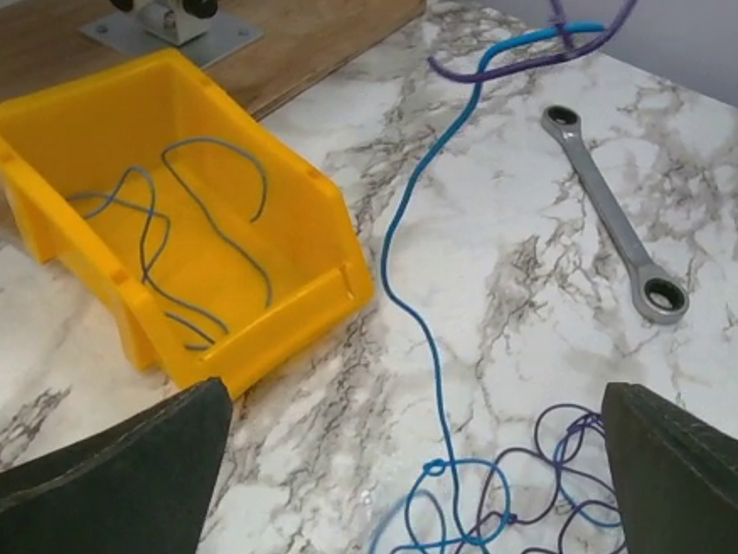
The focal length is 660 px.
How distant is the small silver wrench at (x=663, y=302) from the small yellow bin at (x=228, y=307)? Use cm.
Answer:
Around 28.3 cm.
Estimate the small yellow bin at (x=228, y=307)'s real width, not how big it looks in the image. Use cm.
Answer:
Around 12.6 cm.
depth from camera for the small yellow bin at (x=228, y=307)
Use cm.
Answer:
Around 37.8 cm.
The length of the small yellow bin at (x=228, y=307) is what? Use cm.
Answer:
Around 18.4 cm.
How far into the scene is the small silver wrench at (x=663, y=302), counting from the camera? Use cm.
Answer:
Around 45.2 cm.
